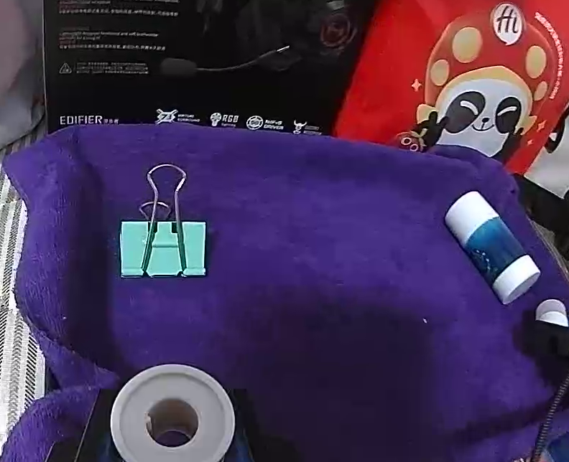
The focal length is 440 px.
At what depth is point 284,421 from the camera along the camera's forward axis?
0.576 feet

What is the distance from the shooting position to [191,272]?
0.686ft

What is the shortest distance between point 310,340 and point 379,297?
0.056 m

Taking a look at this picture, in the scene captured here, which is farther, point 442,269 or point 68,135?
point 442,269

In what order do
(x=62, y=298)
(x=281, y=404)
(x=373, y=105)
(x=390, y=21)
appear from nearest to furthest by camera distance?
(x=62, y=298) → (x=281, y=404) → (x=390, y=21) → (x=373, y=105)

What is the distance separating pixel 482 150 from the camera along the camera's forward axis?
14.26 inches

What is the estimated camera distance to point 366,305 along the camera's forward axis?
0.237 meters

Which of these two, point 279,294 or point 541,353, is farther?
point 541,353

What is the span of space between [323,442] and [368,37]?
25.1cm

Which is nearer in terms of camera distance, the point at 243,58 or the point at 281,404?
the point at 281,404

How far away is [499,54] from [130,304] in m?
0.318

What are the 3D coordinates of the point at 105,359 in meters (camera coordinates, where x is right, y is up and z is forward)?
(-0.071, -0.051, 0.160)

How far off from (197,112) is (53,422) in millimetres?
225

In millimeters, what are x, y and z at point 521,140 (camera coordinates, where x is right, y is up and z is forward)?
(233, 91, 376)

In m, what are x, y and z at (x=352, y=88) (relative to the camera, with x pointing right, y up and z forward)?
(0.053, 0.103, 0.309)

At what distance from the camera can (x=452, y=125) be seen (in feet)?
1.084

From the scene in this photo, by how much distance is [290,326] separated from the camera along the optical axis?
0.212 metres

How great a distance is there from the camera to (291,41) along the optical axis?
0.272m

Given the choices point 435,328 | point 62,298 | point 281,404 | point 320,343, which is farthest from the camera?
point 435,328

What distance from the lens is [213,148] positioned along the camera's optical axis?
0.832 feet

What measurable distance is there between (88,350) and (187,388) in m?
0.074

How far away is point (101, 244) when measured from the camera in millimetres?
202

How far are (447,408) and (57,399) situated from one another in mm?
187
